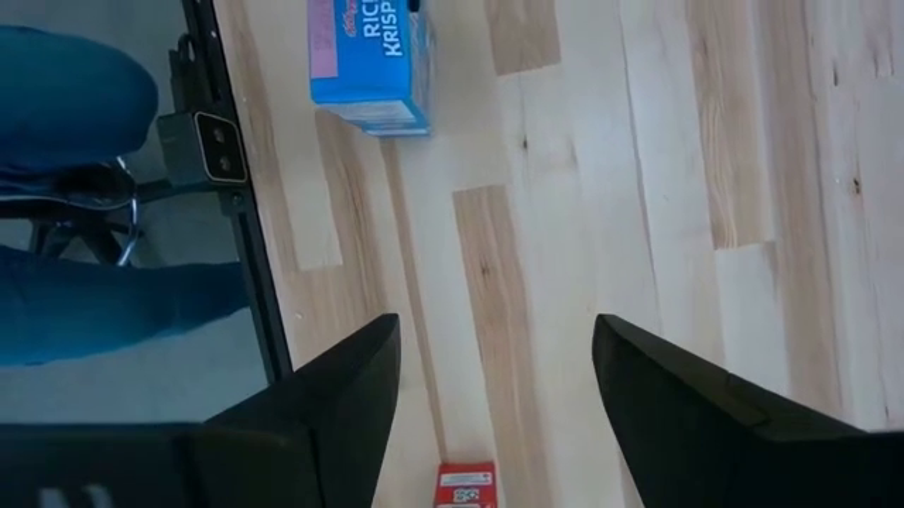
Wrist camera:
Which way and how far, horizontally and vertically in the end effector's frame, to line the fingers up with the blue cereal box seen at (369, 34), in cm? It's 4.9 cm to the left and 7.7 cm up in the gripper's frame.
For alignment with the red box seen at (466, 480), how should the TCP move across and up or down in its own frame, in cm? In the gripper's own frame, pointing the fingers straight at the red box seen at (466, 480) calls for a shift of 0.4 cm to the left and 20.8 cm down.
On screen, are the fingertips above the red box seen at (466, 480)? Yes.
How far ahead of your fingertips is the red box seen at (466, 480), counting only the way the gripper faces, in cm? Roughly 15.3 cm ahead of the tips.
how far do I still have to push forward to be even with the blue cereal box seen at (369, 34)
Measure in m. About 0.121 m along the axis.
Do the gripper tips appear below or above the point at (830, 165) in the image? The gripper tips appear below the point at (830, 165) in the image.
